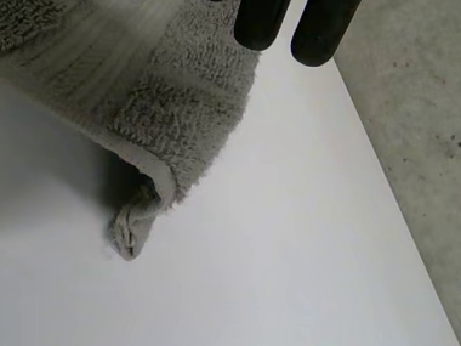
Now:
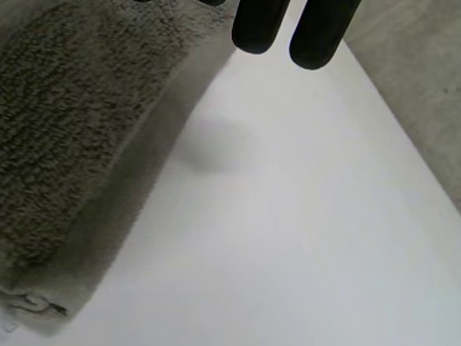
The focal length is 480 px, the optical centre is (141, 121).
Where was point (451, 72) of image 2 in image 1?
[403, 47]
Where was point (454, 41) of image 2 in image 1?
[410, 18]
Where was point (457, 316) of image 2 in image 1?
[363, 268]
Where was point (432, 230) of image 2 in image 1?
[357, 191]
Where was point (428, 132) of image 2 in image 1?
[373, 103]
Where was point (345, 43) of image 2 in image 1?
hidden
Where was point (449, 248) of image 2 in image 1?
[370, 209]
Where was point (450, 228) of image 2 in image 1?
[375, 192]
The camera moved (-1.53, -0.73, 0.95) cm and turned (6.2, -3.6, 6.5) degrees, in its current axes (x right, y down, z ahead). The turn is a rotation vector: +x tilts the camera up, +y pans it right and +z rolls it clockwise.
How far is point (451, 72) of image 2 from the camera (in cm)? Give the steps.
Same point in image 1: (403, 47)
Lens distortion: too large to triangulate
Estimated depth ≈ 49.5 cm
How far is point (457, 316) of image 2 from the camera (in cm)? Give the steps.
Same point in image 1: (363, 268)
Lens distortion: too large to triangulate
Estimated depth ≈ 35.0 cm
